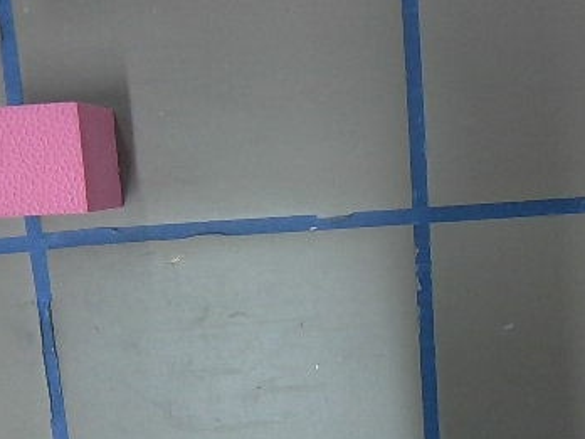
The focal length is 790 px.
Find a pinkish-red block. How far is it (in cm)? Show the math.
Location: (41, 160)
Edges: (42, 105), (48, 214)
Size in the image = sqrt((48 - 42)^2 + (214 - 105)^2) = 109 px
Real size ≈ 5.8 cm
Distance from the camera = focal length * real size / size in the image = 790 * 5.8 / 109 = 42.0 cm
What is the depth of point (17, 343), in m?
0.499
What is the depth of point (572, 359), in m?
0.497
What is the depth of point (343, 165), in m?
0.478
